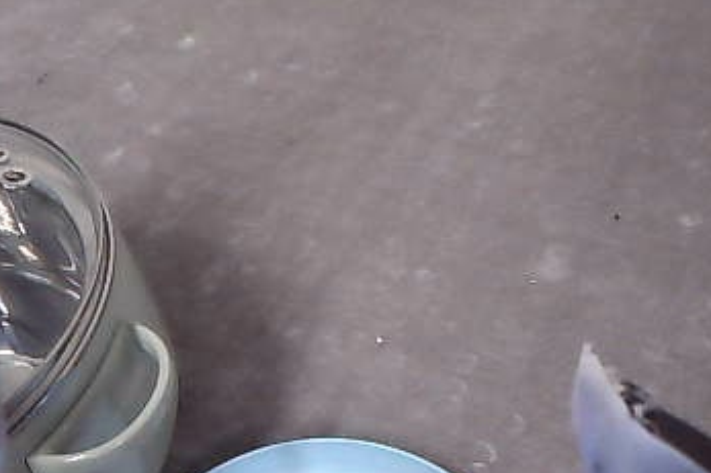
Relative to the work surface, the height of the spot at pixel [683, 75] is 0 cm.
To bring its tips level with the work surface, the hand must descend 30 cm.
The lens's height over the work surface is 42 cm.
